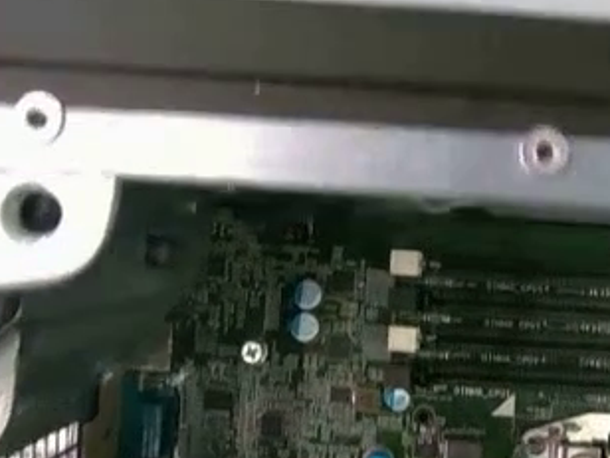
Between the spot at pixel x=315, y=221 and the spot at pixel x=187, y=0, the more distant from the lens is the spot at pixel x=315, y=221.
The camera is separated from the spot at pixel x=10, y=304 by 9 centimeters.
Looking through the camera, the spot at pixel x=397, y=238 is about 22 centimeters away.
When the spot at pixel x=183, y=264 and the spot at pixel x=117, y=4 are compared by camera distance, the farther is the spot at pixel x=183, y=264.
